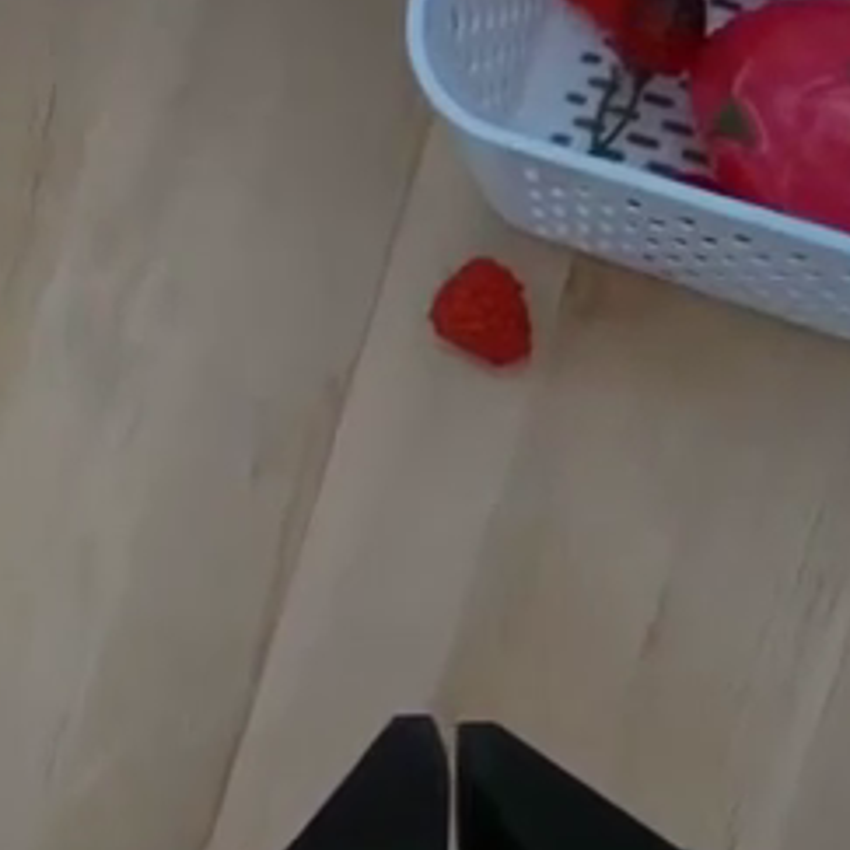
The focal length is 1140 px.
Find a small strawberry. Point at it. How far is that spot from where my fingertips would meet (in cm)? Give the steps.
Where the fingertips would meet: pixel (448, 783), depth: about 11.0 cm
Small strawberry: pixel (484, 309), depth: about 28.7 cm
Forward = object depth - fingertip depth = 28.7 - 11.0 = 17.7 cm
Right of the fingertips: about 2.6 cm
Down from the fingertips: about -8.9 cm
Straight-line distance = sqrt(forward^2 + right^2 + down^2) = sqrt(17.7^2 + 2.6^2 + (-8.9)^2) = 20.0 cm
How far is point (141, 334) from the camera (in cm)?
31.6
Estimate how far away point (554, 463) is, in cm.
29.6
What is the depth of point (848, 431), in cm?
28.4
